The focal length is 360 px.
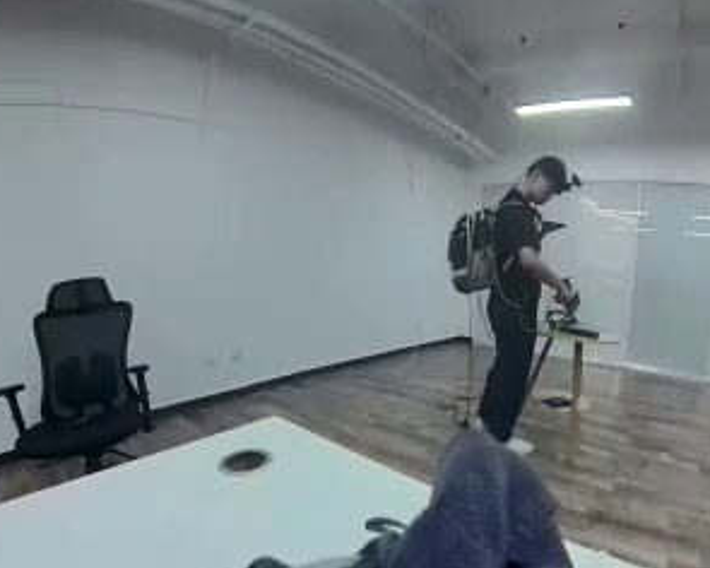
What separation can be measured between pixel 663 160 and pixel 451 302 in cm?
314.5

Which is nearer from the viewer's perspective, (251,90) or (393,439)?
(393,439)

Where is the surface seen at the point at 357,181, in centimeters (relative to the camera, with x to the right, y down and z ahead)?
(1.0, -101.3, 374.0)

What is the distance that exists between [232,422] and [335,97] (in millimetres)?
2974

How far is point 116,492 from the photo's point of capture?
336 millimetres

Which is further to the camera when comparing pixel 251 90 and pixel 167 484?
pixel 251 90

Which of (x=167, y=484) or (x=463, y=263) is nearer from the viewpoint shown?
(x=167, y=484)

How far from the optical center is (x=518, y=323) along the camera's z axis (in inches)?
66.67

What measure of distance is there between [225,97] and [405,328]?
2.884 metres

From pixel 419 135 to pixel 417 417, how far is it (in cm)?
337.1

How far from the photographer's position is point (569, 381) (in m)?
2.918

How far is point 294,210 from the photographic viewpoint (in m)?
3.268

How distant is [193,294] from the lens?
2.681m

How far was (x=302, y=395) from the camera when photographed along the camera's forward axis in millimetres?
2836

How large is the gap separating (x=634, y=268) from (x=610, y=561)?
4.402m

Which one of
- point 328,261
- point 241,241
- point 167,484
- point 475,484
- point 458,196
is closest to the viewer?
point 475,484

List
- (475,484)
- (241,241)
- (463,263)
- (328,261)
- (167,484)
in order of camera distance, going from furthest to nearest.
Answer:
(328,261) → (241,241) → (463,263) → (167,484) → (475,484)

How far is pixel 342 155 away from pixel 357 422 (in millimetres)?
2514

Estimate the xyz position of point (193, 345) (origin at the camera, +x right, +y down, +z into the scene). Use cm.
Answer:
(-119.5, 40.5, 265.5)

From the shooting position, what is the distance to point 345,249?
365.0cm

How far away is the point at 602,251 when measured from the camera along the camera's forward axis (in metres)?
3.712

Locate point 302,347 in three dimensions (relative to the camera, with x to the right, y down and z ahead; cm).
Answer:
(-48.5, 55.9, 330.6)

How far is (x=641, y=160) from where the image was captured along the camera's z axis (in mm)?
3451
